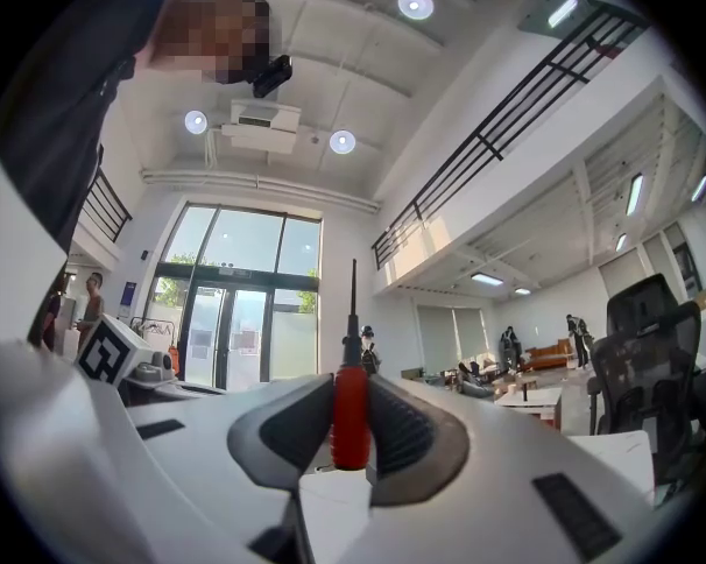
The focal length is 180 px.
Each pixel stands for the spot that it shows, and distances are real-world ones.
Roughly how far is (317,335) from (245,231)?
2.79m

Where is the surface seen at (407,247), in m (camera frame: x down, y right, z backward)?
(-0.577, 0.903, -2.828)

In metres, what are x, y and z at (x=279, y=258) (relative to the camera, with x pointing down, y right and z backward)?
(-0.516, -1.583, -3.582)

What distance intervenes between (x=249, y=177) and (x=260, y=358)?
12.805 feet

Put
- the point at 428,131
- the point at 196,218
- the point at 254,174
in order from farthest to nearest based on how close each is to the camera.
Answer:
1. the point at 254,174
2. the point at 196,218
3. the point at 428,131

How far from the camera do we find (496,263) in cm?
297.7

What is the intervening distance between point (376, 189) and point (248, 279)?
3.58 m

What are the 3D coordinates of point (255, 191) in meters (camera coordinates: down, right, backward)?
(-2.170, -2.324, -3.640)

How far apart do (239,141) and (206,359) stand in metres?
4.49

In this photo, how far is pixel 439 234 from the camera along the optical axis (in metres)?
2.19

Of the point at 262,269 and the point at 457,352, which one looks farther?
the point at 457,352

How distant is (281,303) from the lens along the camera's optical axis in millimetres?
3231

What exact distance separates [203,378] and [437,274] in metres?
4.86

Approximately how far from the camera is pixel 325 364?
294.2cm

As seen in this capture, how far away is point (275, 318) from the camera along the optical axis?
3.09 metres

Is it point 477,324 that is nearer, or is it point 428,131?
point 428,131

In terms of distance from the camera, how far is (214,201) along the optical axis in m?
3.37

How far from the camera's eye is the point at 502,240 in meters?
2.34

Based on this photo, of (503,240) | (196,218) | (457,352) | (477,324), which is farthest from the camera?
(477,324)

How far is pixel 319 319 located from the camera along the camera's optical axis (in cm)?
321.2

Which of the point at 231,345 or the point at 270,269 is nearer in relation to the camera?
the point at 231,345

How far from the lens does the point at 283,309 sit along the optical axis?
3207 millimetres

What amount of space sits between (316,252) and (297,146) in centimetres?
277.8
